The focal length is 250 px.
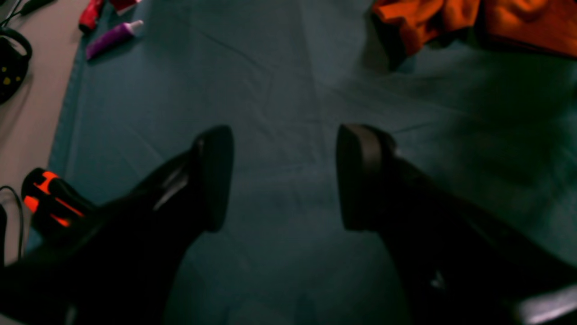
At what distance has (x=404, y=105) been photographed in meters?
0.214

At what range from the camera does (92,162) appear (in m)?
0.264

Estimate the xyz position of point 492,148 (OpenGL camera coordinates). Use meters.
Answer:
(0.154, 0.013, -0.188)

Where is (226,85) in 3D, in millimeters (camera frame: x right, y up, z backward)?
(-72, 84, -261)

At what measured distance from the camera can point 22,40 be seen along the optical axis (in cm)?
34.2

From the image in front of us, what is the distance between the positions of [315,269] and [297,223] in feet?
0.122

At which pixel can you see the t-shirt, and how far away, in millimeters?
[451, 18], 214 millimeters

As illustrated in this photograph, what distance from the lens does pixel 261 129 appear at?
236 mm

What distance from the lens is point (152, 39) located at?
0.310 meters

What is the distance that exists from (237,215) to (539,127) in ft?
0.823

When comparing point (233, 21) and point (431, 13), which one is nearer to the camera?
point (431, 13)

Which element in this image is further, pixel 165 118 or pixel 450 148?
pixel 165 118

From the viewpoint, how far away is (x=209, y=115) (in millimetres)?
253

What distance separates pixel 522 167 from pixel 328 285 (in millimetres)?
169

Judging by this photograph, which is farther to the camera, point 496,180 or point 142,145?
point 142,145

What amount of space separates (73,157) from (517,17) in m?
0.460

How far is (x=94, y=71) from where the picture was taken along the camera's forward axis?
312mm

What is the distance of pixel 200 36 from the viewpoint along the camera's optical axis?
0.294 metres
